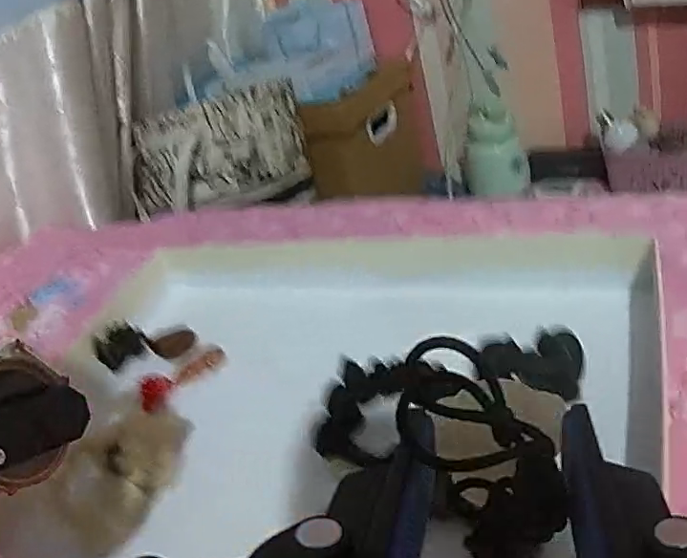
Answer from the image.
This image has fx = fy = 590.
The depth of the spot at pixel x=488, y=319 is 297 mm.
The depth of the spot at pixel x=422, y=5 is 943 mm.
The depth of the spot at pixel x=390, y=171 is 984 mm.
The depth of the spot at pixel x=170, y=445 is 275 mm.
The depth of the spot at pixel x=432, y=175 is 1113 mm.
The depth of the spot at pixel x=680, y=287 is 261 mm.
